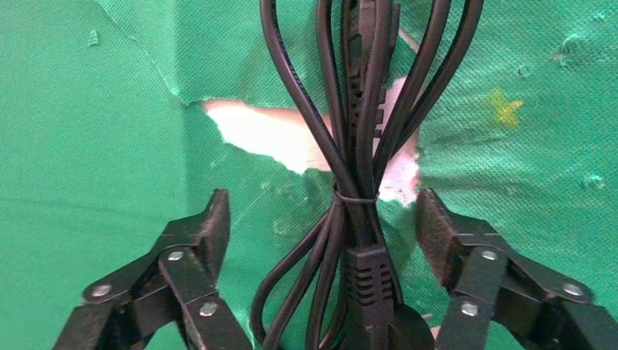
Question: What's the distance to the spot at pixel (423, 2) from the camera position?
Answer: ~15.4 centimetres

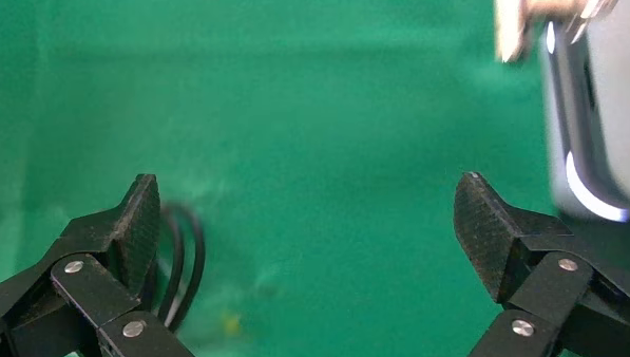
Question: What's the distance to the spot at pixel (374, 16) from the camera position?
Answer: ~30.5 centimetres

